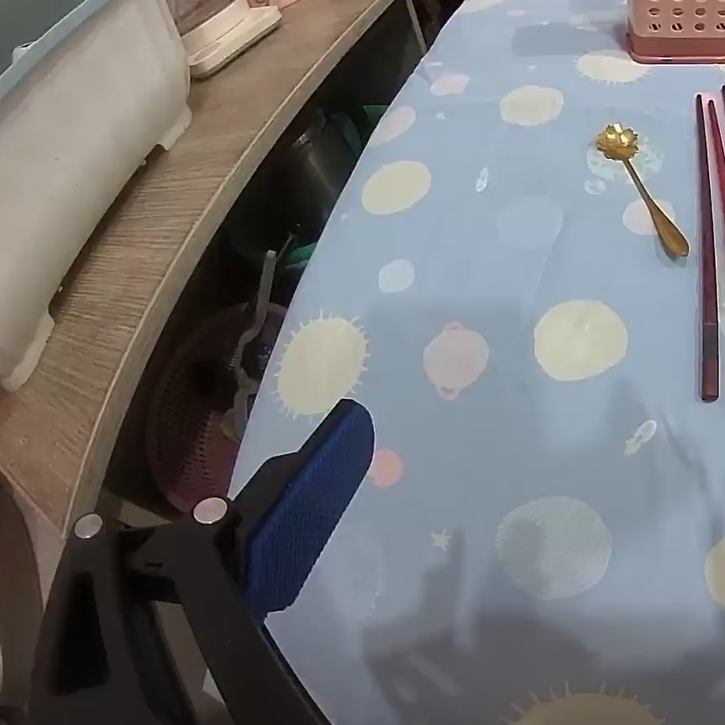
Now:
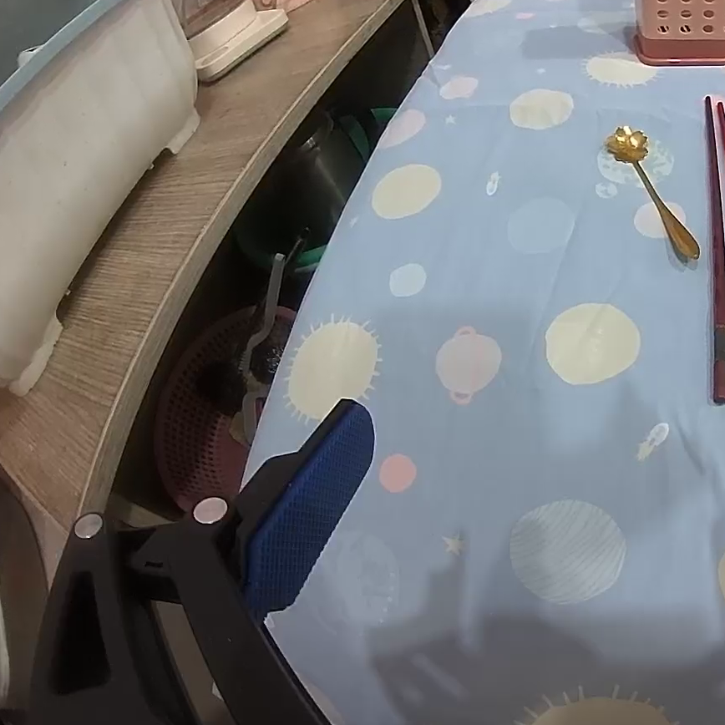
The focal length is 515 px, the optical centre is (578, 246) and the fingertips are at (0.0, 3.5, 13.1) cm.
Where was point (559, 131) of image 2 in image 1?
[549, 128]
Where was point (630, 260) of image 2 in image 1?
[618, 256]
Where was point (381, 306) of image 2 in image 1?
[370, 302]
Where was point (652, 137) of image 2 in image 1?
[642, 134]
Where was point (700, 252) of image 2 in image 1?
[689, 249]
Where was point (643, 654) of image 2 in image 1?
[635, 652]
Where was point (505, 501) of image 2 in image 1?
[494, 497]
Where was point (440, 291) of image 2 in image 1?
[429, 287]
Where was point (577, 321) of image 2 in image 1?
[564, 317]
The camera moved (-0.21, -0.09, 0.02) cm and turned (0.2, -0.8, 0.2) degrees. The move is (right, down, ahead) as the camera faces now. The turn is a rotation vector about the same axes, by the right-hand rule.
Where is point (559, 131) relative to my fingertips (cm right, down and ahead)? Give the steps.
In image 1: (549, 128)
Lens distortion: small
With the camera's turn undone = (549, 128) rotated by (-0.2, 0.8, -0.2) degrees = (556, 130)
Shift in x = 556 - 559 = -3 px, too small to triangulate
Depth by eye ≈ 36.6 cm
Right of the camera = (x - centre x) · depth / focal length = (559 - 578) · 36.6 / 515 = -1.4 cm
Down from the camera = (y - centre y) · depth / focal length = (131 - 246) · 36.6 / 515 = -8.2 cm
From the fingertips = (right, down, depth) - fingertips = (-1.4, -8.2, 36.6) - (0.0, 3.5, 13.1) = (-1.4, -11.7, 23.5) cm
If I closed now, would that point be between the fingertips? no
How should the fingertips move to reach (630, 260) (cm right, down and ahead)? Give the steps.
In image 1: (618, 256)
Lens distortion: small
With the camera's turn undone = (618, 256) rotated by (-0.2, 0.8, -0.2) degrees = (625, 258)
Shift in x = 625 - 630 = -5 px, too small to triangulate
Depth by eye ≈ 28.6 cm
Right of the camera = (x - centre x) · depth / focal length = (630 - 578) · 28.6 / 515 = 2.9 cm
Down from the camera = (y - centre y) · depth / focal length = (260 - 246) · 28.6 / 515 = 0.8 cm
From the fingertips = (right, down, depth) - fingertips = (2.9, 0.8, 28.6) - (0.0, 3.5, 13.1) = (2.9, -2.7, 15.5) cm
If I closed now, would that point be between the fingertips? no
